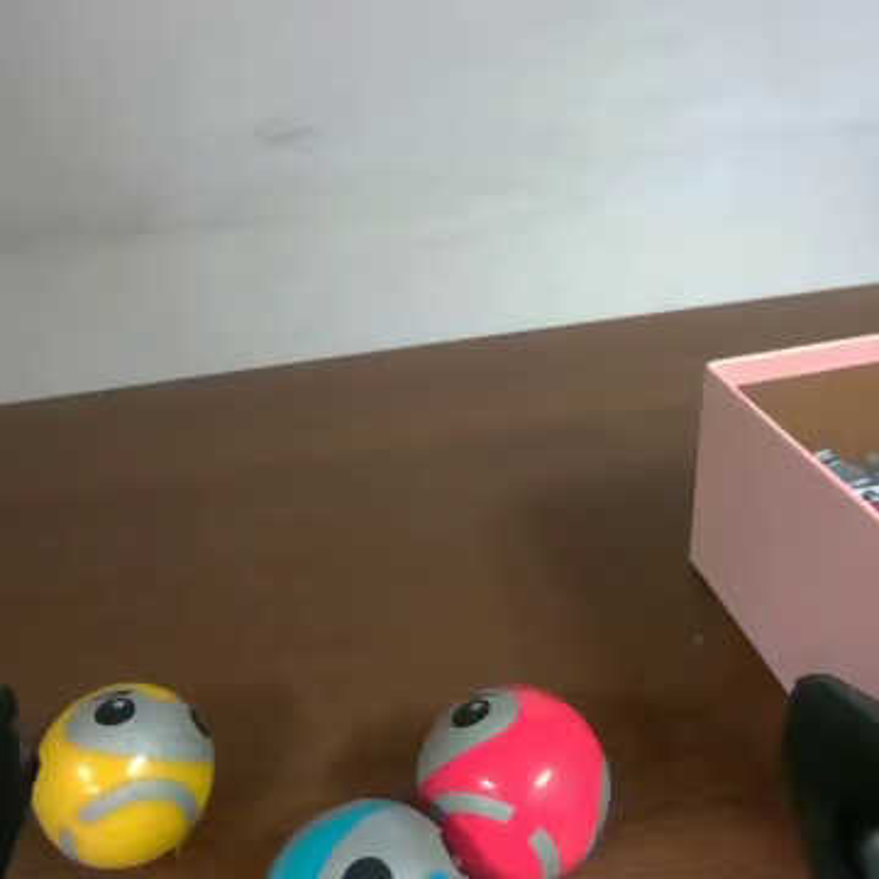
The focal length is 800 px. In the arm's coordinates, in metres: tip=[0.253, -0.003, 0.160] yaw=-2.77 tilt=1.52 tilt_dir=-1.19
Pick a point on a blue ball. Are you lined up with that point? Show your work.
Blue ball: pixel (369, 841)
Going straight down, the gripper lands: below the picture
Error right in the picture ≈ -0.024 m
Error up in the picture ≈ 0.061 m
Picture right, in the arm's axes = (cos(yaw), sin(yaw)) = (cos(-2.77), sin(-2.77)) = (-0.932, -0.363)
Picture up, in the arm's axes = (-sin(yaw), cos(yaw)) = (0.363, -0.932)
Move = error right × picture right + error up × picture up = -0.024 × (-0.932, -0.363) + 0.061 × (0.363, -0.932) = (0.045, -0.048) m
Target = tip + move = (0.253, -0.003) + (0.045, -0.048) = (0.298, -0.051) m
Distance to move = √(0.045² + (-0.048)²) = 0.066 m
Lined up (within 0.02 m)? 0.066 ≥ 0.02, so no
